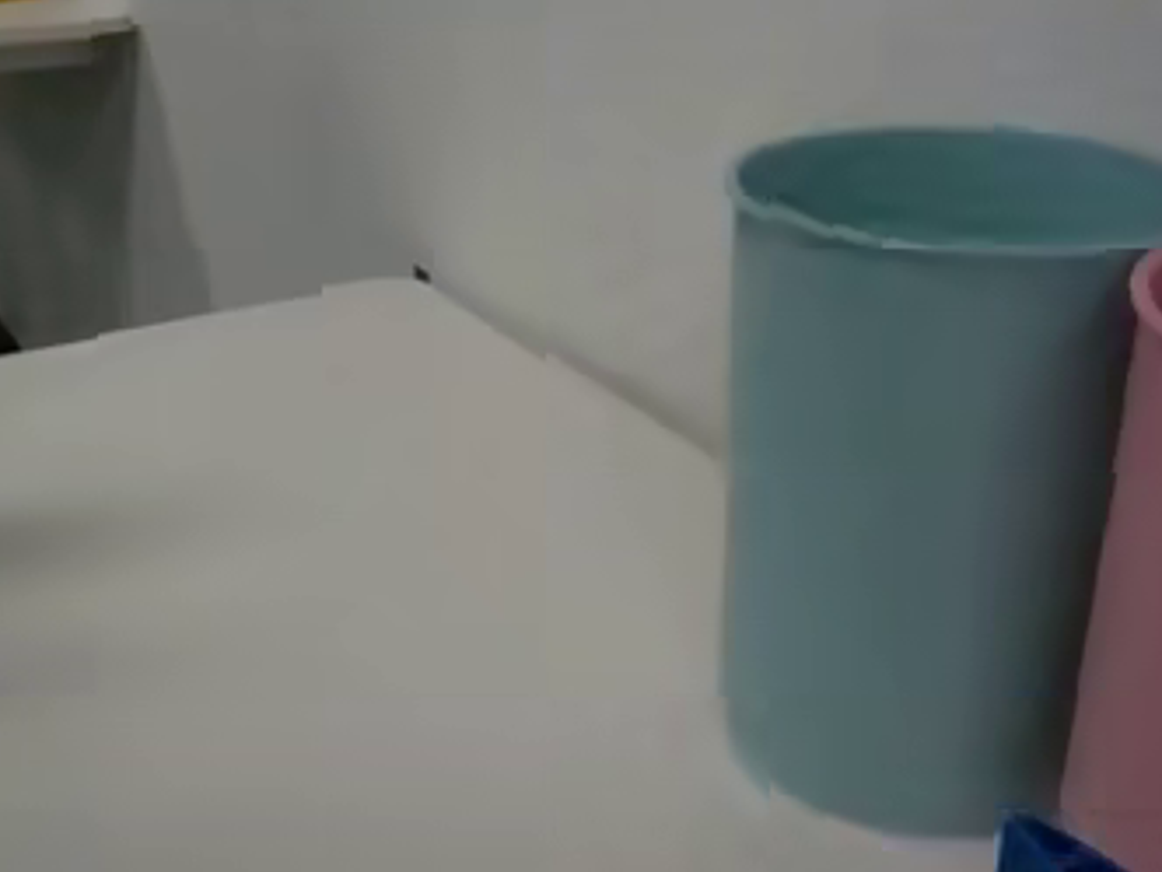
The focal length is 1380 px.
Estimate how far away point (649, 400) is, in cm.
86.1
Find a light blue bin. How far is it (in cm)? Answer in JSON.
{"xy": [925, 390], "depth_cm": 42.0}
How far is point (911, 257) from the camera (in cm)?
40.4
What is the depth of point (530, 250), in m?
0.950
